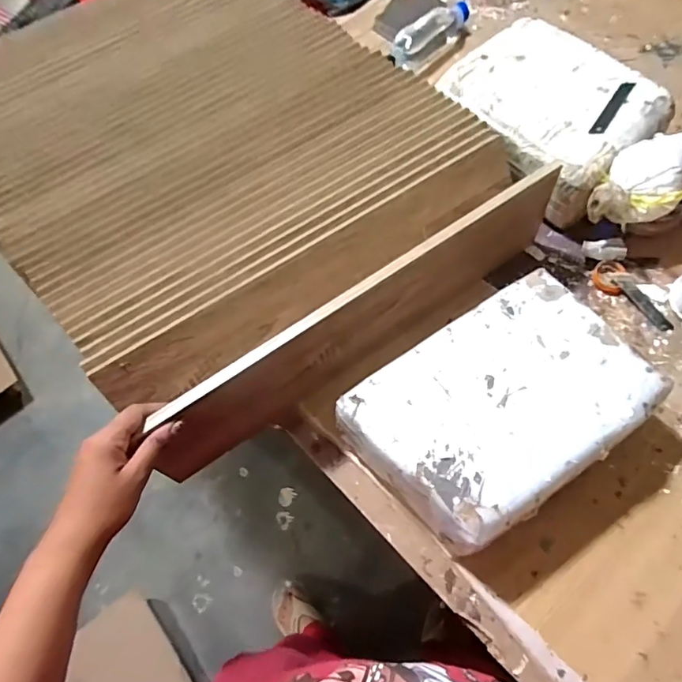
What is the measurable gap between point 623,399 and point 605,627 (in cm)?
22.9

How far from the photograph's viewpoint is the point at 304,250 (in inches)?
22.84

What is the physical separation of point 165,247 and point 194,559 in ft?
3.825

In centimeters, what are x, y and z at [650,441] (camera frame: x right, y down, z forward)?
(35.6, 11.6, 53.0)

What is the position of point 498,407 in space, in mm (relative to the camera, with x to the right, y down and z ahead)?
(155, 67, 468)

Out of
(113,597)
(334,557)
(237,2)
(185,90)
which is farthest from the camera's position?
(113,597)

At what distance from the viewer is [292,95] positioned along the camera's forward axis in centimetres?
71.7

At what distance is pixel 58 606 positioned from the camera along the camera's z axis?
1.233 feet

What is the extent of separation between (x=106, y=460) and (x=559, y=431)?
407mm

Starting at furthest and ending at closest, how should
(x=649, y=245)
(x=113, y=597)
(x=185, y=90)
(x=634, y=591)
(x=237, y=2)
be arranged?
(x=113, y=597), (x=237, y=2), (x=185, y=90), (x=649, y=245), (x=634, y=591)

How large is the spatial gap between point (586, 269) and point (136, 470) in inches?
23.53

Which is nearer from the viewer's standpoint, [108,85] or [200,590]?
[108,85]

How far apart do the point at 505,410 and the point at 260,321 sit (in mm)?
289

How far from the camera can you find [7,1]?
1207 millimetres

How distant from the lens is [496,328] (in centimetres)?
51.4

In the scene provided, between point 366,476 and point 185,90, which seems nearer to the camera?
point 366,476

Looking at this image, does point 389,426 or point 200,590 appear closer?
point 389,426

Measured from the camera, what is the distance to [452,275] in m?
0.611

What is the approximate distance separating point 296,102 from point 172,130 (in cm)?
16.8

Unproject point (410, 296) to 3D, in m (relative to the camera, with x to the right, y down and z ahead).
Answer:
(0.084, -0.050, 0.583)

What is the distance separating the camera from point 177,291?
22.64 inches

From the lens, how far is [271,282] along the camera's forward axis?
1.884 ft

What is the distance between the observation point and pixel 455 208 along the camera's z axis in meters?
0.640
